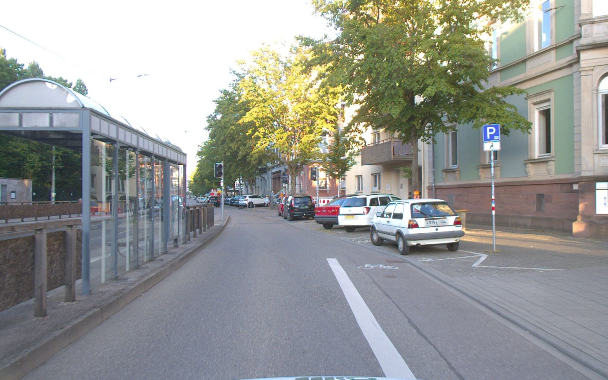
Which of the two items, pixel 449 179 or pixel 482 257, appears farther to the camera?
pixel 449 179

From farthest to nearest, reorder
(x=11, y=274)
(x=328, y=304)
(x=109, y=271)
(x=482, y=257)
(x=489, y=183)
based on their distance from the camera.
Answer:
(x=489, y=183)
(x=482, y=257)
(x=109, y=271)
(x=328, y=304)
(x=11, y=274)

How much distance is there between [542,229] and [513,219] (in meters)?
1.87

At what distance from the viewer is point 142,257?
11838mm

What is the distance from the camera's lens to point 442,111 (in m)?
22.2

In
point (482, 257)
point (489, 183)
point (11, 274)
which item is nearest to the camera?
point (11, 274)

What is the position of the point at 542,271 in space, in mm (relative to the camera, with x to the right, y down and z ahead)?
(4654, 1608, 10206)

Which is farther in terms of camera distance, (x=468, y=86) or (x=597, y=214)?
(x=468, y=86)

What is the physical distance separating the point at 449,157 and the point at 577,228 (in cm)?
1091

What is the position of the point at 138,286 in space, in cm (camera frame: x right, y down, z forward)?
(-265, 148, 796)

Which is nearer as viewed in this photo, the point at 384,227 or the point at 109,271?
the point at 109,271

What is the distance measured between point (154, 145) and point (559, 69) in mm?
14723

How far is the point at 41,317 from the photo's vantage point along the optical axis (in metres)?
5.83

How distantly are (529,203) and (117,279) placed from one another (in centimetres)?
1647

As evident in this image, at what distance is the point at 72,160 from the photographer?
59.1 m

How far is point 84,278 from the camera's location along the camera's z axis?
7192 mm

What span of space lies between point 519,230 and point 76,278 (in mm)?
16211

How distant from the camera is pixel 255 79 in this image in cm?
4226

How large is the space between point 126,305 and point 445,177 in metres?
21.4

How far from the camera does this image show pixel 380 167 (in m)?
35.2

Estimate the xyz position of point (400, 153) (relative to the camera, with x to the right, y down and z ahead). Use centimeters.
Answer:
(527, -186, 2959)

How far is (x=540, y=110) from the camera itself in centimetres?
2013

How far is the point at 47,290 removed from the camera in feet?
19.3
